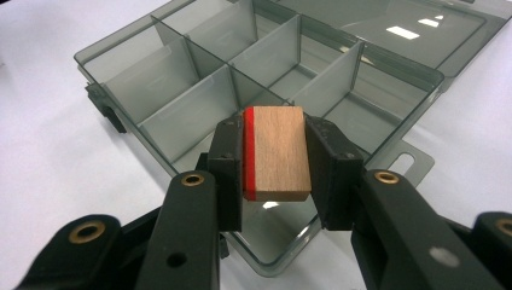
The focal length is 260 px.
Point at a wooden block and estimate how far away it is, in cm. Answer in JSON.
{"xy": [275, 166], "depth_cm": 9.4}
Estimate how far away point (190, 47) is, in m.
0.182
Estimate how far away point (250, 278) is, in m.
0.129
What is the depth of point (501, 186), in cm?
13.9
